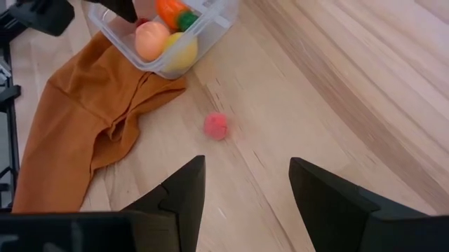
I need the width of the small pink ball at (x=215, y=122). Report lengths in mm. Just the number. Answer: 27
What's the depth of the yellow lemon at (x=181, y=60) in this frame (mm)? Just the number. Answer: 290
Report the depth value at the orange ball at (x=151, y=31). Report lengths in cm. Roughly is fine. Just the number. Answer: 30
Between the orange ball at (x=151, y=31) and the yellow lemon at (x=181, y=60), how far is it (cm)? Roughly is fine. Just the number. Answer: 6
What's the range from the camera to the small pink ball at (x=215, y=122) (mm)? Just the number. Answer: 259
